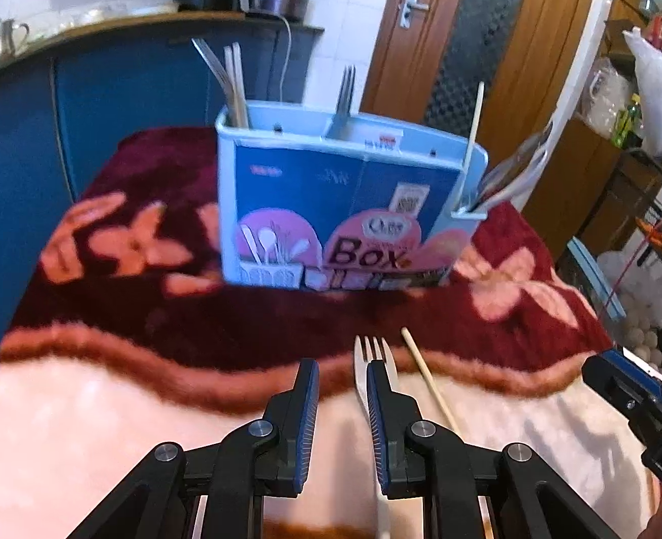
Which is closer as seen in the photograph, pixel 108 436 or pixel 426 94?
pixel 108 436

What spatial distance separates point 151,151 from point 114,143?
0.298 m

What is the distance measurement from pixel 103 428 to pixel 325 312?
0.528 ft

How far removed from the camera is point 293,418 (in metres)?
0.083

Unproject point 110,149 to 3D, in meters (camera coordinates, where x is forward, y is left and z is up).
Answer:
(0.506, 0.465, 0.259)

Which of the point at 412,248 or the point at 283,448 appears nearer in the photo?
the point at 283,448

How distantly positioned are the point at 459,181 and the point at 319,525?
0.658ft

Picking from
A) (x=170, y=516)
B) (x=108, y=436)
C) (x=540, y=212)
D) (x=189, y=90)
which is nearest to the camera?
(x=170, y=516)

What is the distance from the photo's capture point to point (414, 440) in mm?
70

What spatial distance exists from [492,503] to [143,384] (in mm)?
174

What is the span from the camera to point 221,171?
15.8cm

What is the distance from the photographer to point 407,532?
0.369 ft

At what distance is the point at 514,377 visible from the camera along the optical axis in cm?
19.3

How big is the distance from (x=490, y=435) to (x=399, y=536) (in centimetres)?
8.7

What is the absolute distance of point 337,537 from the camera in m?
0.109

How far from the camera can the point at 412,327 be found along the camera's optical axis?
0.214 m

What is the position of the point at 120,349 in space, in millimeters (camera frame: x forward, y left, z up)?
(157, 131, -47)

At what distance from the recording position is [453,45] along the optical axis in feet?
3.396

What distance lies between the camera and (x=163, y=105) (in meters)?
0.604

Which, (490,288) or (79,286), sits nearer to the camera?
(79,286)

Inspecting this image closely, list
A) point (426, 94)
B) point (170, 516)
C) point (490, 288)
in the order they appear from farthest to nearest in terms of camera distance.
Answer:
point (426, 94) → point (490, 288) → point (170, 516)

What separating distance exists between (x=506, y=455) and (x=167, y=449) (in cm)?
8.8

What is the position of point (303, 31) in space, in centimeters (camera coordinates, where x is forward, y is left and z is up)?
(106.7, 13.0, 102.7)
